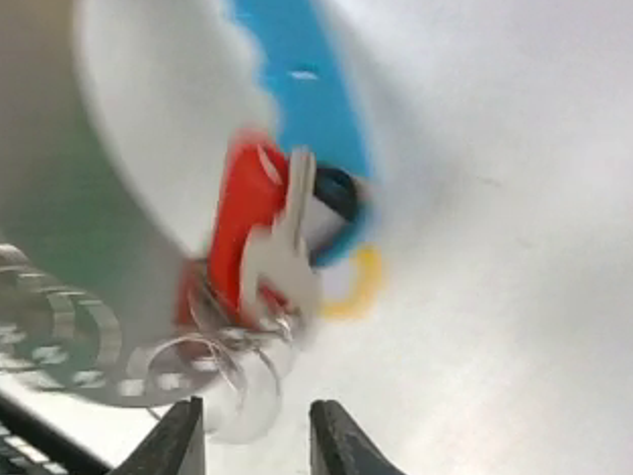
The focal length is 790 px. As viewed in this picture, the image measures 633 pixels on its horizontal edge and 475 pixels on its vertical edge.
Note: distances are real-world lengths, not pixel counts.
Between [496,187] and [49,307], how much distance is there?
0.142m

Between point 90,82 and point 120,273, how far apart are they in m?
0.124

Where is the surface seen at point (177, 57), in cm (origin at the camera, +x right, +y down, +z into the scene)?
(-4.6, -5.8, 26.4)

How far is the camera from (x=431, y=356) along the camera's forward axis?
263mm

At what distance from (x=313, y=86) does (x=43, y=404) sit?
178 millimetres

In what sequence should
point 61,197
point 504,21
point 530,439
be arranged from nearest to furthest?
1. point 61,197
2. point 504,21
3. point 530,439

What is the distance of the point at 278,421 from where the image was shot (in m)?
0.283

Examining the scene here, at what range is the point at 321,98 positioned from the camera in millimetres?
222

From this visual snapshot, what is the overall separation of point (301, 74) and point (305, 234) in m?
0.051

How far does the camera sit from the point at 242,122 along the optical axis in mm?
263

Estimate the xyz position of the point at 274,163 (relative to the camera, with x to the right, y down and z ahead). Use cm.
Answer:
(-1.0, -1.7, 19.1)

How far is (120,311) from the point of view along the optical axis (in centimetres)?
16.6

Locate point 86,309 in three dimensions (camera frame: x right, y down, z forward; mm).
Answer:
(-48, 15, 163)

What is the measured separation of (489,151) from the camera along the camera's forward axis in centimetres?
24.5

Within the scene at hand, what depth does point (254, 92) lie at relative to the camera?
0.854 feet

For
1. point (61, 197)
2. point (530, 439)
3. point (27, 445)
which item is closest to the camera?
point (61, 197)

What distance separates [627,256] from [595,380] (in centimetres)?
4.1

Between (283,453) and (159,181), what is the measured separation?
4.25 inches

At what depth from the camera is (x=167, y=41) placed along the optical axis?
0.865 ft

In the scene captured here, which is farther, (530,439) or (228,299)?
(530,439)

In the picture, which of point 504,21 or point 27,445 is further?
point 27,445

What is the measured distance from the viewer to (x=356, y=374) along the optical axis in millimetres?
272
